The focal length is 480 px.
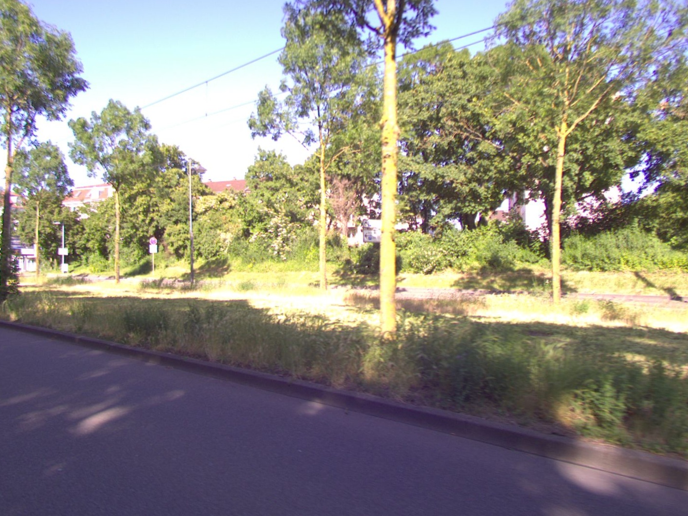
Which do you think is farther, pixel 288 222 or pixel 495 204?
pixel 288 222

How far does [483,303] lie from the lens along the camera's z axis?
46.5 ft

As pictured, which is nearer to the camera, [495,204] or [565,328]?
[565,328]

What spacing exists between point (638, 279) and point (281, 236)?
22.3 m

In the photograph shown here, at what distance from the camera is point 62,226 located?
55.9 metres

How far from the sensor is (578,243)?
2434 cm

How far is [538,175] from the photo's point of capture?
26.2 metres

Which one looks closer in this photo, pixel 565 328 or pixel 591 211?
pixel 565 328

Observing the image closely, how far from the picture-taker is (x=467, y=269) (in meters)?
26.5

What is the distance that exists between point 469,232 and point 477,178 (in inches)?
142

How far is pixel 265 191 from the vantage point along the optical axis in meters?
45.3

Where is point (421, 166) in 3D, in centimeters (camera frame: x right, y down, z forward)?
(453, -531, 2922)

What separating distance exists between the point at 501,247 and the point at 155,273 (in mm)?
31332

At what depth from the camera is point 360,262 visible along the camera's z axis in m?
30.4

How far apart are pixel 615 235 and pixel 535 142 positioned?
623 centimetres

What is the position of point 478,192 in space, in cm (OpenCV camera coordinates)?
(733, -352, 2733)

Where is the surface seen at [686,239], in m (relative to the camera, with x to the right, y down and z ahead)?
(15.22, -0.80, 23.12)

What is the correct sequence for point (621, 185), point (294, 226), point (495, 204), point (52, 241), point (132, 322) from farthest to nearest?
1. point (52, 241)
2. point (294, 226)
3. point (495, 204)
4. point (621, 185)
5. point (132, 322)

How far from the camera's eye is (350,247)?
34.9m

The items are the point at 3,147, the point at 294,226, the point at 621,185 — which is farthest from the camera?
the point at 294,226

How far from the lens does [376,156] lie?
16253mm

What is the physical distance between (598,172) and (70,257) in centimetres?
6119

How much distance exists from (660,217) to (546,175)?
5813 mm
